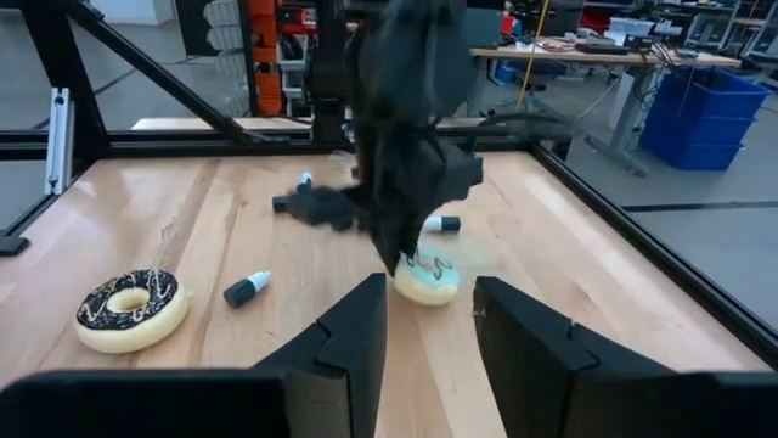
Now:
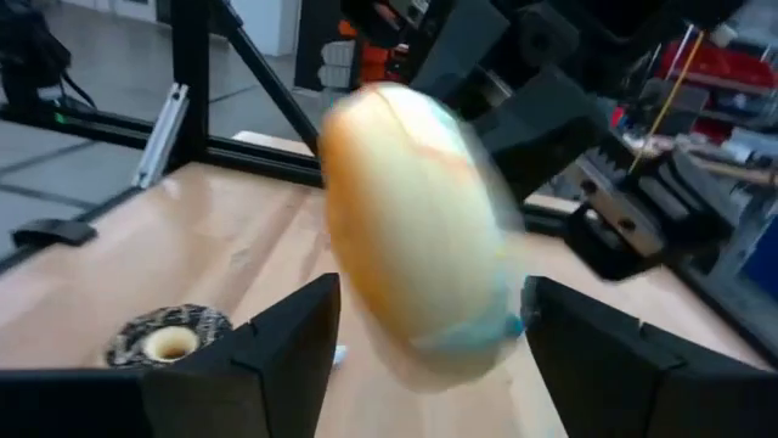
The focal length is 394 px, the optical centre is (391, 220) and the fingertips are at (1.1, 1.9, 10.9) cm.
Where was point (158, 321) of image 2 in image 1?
[113, 288]
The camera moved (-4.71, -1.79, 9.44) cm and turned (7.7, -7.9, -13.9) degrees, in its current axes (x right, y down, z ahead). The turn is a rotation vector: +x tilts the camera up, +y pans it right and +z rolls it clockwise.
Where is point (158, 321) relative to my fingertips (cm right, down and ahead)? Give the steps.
In image 1: (113, 288)
Lens distortion: small
With the camera's turn undone = (113, 288) rotated by (-7.7, 7.9, 13.9) degrees = (169, 276)
Disparity in y = 276 - 321 = -45 px
Pixels from centre = 276 - 220 = 56 px
Depth = (focal length * move down - pixels from centre * move ahead) / disparity = (394 * (-1.79) - 56 * 9.44) / (-45) = (-705.26 - 528.64) / (-45) = -1233.9 / (-45) = 27.4 cm
Right of the camera ~ -16.4 cm
Down from the camera ~ 7.1 cm
Offset = (right, down, depth) - fingertips = (-16.4, 7.1, 27.4) - (1.1, 1.9, 10.9) = (-17.5, 5.2, 16.5) cm
Between the fingers? no
